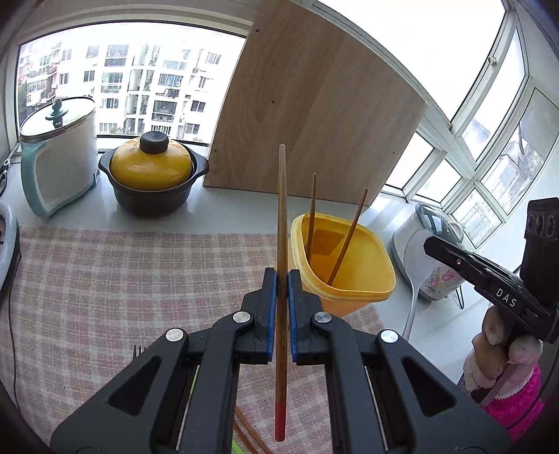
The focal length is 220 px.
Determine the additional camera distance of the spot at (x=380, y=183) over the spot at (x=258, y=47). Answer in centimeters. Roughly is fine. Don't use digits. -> thirty-seven centimetres
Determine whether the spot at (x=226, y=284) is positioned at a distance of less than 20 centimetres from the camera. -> no
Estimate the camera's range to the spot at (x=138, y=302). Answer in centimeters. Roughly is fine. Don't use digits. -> twenty-two centimetres
